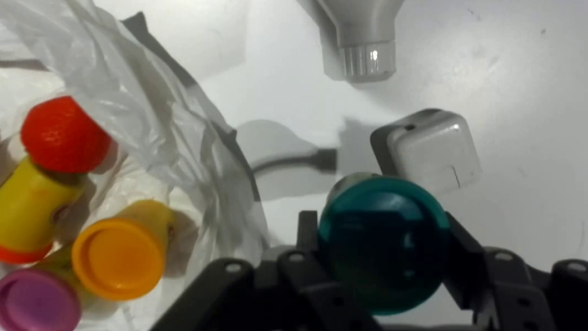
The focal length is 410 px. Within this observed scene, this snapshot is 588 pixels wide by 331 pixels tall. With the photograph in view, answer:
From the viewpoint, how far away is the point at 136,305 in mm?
295

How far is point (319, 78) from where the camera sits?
255mm

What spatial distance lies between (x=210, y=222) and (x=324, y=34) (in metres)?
0.130

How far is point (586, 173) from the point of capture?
10.51 inches

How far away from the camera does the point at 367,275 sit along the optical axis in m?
0.154

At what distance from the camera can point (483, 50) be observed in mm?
247

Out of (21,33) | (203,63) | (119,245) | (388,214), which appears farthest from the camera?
(203,63)

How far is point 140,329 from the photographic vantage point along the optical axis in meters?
0.299

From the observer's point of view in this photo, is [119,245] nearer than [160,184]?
Yes

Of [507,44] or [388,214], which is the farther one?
[507,44]

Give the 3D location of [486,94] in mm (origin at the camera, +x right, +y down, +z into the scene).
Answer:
(120, -44, 254)

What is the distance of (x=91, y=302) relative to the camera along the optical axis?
0.906 ft

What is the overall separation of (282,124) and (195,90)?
5.8 centimetres

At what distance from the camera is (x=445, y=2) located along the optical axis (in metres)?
0.240

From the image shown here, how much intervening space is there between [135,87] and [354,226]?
128mm

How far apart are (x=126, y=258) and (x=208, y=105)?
0.104 m

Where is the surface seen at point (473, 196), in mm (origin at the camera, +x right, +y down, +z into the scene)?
(122, 21, 274)

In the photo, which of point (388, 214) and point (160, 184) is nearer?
point (388, 214)

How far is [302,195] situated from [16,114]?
0.613 ft

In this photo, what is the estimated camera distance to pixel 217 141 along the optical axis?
23.9 centimetres

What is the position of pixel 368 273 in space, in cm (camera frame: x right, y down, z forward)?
(2.9, 4.2, 15.4)

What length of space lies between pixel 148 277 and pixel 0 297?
0.299ft

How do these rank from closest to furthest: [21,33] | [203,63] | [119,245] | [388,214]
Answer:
1. [388,214]
2. [21,33]
3. [119,245]
4. [203,63]
